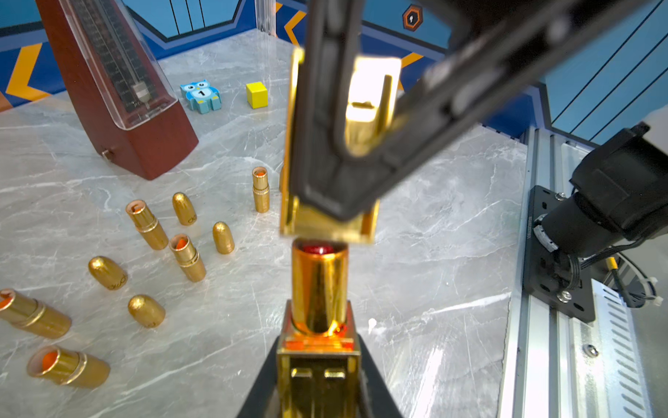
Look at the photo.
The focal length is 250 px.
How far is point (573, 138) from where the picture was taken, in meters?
0.533 m from the camera.
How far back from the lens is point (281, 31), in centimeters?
Looks like 72.1 cm.
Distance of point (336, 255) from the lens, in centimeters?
It's about 6.7 cm away.
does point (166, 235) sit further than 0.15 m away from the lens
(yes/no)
yes
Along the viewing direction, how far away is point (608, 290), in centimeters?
That's 32.9 cm.
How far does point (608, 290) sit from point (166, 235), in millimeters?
Around 530 mm, point to point.
